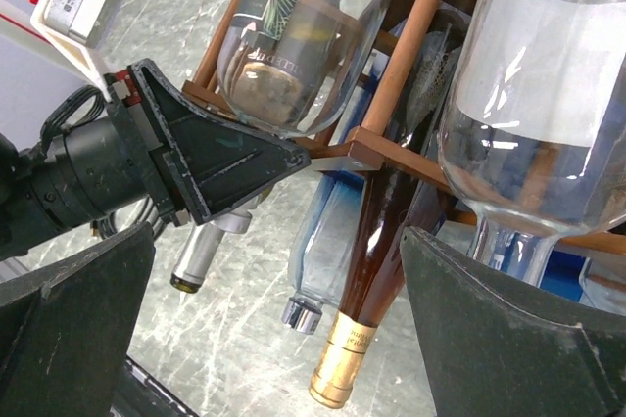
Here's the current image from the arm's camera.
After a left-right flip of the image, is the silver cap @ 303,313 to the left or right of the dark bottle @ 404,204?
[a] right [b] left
a
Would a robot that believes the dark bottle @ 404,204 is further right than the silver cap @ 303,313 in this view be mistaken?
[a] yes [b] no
b
